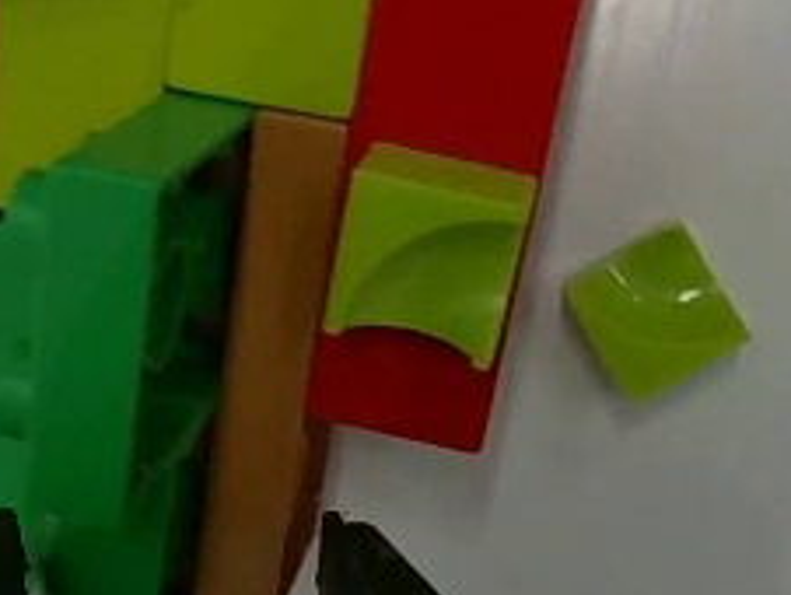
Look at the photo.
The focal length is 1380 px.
(1) How far is the small green brick at x=652, y=313 from where the picture was taken? Give it in meters.
Solution: Approximately 0.16 m
